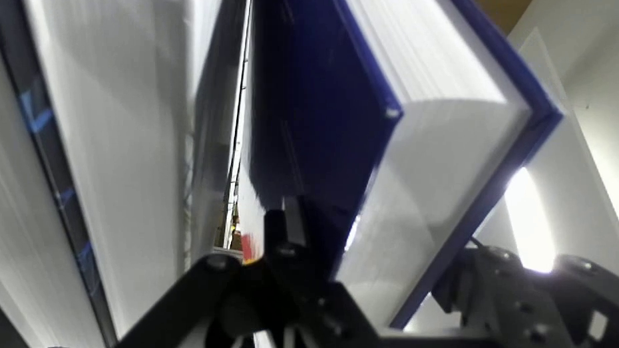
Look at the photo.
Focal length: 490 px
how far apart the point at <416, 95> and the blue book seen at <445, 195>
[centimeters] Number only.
2.9
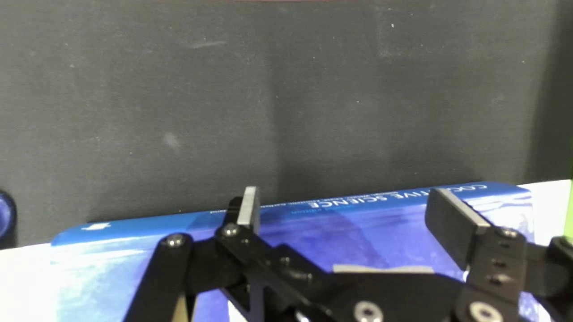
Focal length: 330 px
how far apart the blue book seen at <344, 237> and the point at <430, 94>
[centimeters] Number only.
11.6
